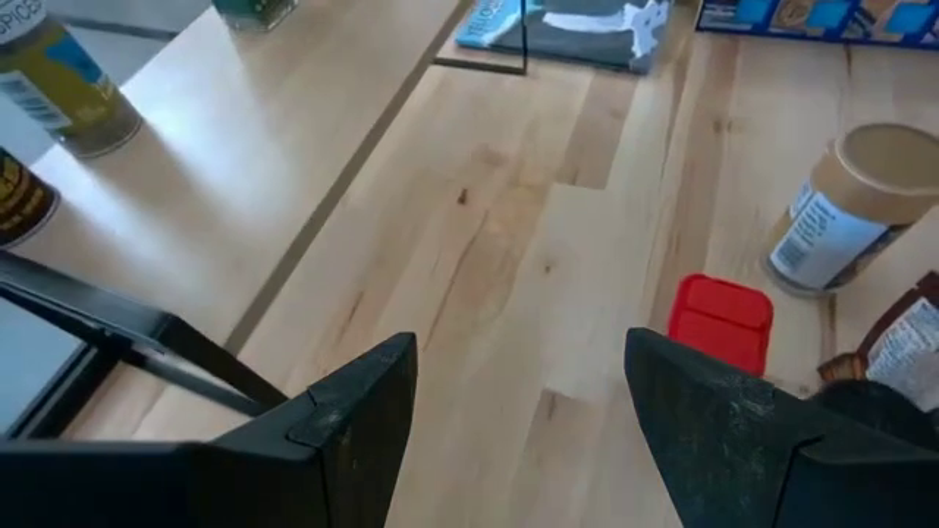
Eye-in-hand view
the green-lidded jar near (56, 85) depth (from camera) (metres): 0.249
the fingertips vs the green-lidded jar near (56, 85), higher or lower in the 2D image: lower
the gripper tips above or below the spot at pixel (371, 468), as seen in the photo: above
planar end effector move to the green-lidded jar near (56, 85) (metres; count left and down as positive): (+0.231, -0.061)
